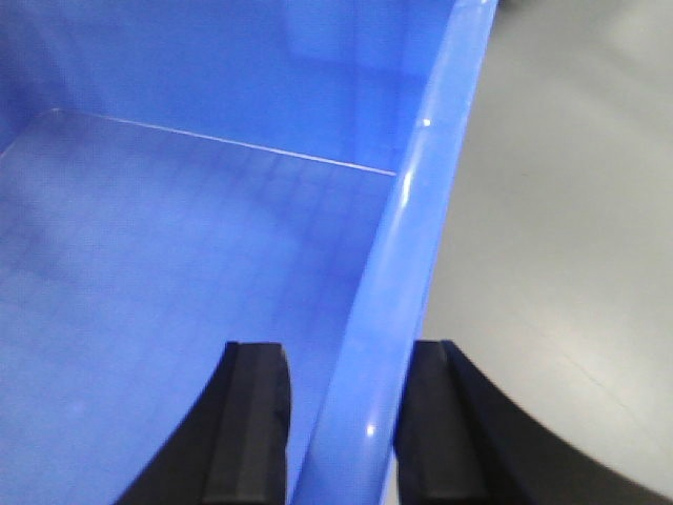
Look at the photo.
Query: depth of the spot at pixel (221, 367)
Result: 10.2 cm
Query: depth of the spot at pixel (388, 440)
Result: 10.7 cm
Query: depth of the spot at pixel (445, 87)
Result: 17.1 cm
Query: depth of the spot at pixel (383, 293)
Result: 10.6 cm
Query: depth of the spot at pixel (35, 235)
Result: 35.4 cm
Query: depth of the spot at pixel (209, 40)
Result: 32.8 cm
